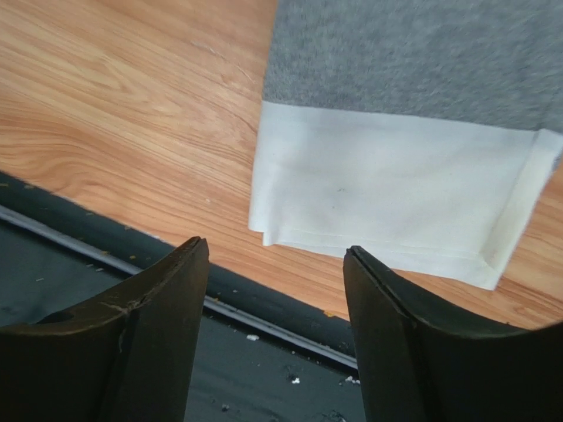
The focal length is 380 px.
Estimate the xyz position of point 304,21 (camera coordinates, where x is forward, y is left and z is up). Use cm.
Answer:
(18.9, -1.2, 9.5)

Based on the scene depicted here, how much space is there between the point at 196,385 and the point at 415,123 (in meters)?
0.23

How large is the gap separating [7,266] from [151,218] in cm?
11.5

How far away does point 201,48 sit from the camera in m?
0.20

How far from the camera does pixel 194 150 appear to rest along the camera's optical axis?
8.56 inches

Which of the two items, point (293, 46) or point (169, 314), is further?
point (293, 46)

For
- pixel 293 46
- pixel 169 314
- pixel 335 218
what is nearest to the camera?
pixel 169 314

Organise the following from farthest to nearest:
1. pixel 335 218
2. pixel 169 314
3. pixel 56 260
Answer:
pixel 56 260
pixel 335 218
pixel 169 314

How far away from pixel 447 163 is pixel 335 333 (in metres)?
0.13

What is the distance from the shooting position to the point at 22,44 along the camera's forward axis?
20.9cm

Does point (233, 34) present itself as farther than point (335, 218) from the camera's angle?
No

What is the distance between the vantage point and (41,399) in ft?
0.17

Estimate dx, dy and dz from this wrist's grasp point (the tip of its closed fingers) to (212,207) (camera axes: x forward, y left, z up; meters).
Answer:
(0.078, 0.040, 0.019)

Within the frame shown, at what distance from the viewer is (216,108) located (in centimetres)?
20.8

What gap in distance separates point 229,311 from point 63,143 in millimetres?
147

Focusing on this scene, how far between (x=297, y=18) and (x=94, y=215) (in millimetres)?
171

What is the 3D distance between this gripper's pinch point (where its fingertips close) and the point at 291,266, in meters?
0.09

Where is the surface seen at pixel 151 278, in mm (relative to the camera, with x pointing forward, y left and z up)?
(104, 36, -19)

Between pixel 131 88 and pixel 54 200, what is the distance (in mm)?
93

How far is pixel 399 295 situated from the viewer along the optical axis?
0.298 feet

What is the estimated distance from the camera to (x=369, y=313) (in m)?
0.10

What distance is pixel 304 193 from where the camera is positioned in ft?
0.72

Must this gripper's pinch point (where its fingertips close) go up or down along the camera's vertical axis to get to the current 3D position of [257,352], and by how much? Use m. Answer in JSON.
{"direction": "down", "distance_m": 0.080}

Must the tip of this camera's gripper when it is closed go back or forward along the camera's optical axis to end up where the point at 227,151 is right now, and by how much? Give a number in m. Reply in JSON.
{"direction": "forward", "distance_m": 0.066}

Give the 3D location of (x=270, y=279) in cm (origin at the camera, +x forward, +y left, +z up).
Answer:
(23.9, 0.7, -4.4)

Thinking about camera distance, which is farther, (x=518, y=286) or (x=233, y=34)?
(x=518, y=286)

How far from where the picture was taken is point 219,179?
8.72 inches
